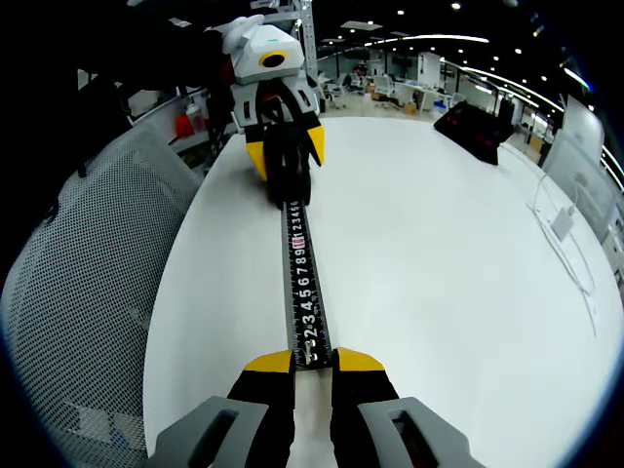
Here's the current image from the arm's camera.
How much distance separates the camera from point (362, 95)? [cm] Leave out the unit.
331.7

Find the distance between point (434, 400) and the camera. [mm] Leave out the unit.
95

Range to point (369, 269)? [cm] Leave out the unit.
16.7

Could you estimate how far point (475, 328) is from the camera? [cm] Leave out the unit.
12.2

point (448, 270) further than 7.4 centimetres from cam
yes

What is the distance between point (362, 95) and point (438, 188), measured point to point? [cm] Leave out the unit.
443.5

